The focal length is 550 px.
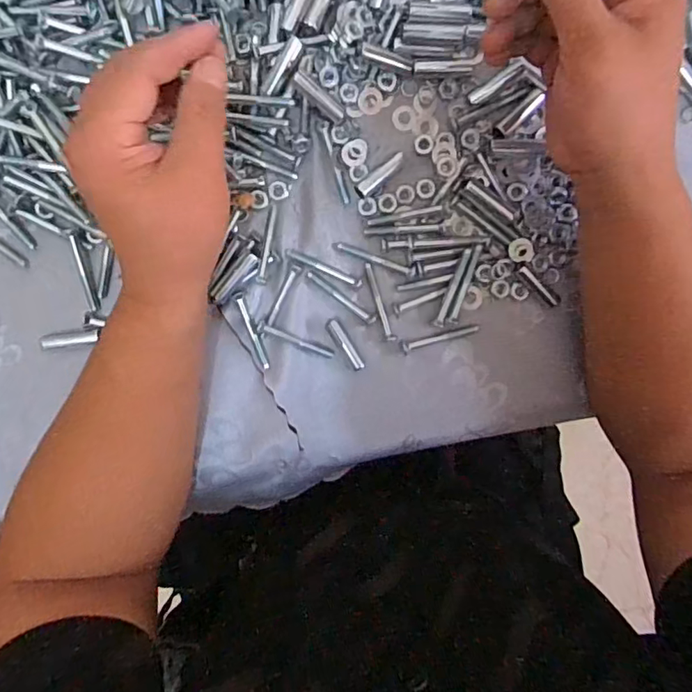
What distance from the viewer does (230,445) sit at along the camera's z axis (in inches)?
15.31

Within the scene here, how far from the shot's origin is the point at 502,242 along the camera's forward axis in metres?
0.38

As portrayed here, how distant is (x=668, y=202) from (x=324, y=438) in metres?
0.26

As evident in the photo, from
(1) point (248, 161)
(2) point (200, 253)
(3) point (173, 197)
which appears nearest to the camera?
(3) point (173, 197)

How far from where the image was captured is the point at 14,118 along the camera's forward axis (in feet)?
1.14

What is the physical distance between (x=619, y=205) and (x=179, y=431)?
285 mm

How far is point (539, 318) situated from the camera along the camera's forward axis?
1.277 ft

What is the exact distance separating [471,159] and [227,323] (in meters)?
0.20

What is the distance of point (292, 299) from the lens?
1.245 ft

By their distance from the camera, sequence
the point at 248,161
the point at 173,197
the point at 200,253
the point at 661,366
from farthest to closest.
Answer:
1. the point at 248,161
2. the point at 661,366
3. the point at 200,253
4. the point at 173,197

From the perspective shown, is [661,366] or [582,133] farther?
[661,366]

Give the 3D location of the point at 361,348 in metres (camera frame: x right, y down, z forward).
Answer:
(0.011, 0.002, 0.385)

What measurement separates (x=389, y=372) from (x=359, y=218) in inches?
4.28

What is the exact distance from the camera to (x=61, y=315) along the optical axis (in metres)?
0.38

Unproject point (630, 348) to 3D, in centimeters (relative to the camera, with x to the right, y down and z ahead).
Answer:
(17.8, 0.2, 34.2)

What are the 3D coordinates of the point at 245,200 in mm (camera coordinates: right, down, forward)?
(-67, -97, 364)

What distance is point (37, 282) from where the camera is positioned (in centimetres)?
37.6

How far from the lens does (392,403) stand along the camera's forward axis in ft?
1.28

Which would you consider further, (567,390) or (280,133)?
(567,390)

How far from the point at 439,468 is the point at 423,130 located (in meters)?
0.31

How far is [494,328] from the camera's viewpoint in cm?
38.8

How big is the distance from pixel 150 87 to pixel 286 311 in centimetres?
16.5

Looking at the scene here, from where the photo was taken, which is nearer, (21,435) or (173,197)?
(173,197)
